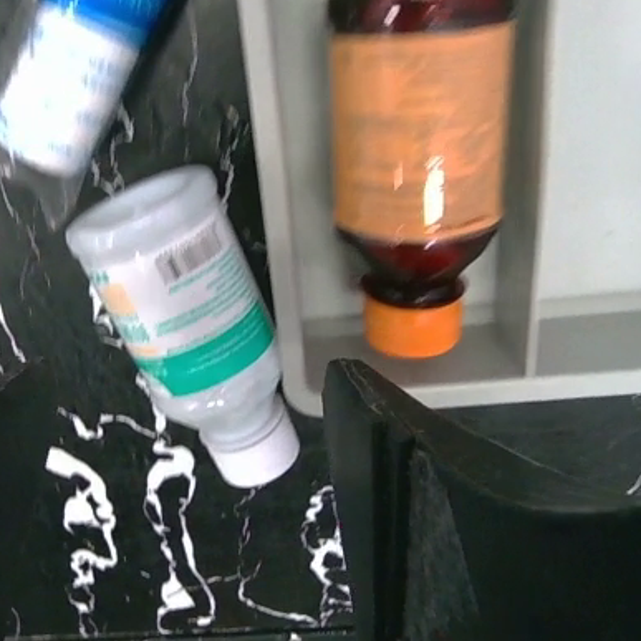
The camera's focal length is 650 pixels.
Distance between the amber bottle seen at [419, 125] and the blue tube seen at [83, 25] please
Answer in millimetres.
~85 mm.
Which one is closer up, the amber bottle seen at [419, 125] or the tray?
The amber bottle.
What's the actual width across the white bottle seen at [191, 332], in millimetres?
~41 mm.
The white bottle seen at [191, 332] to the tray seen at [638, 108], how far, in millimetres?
~143 mm.
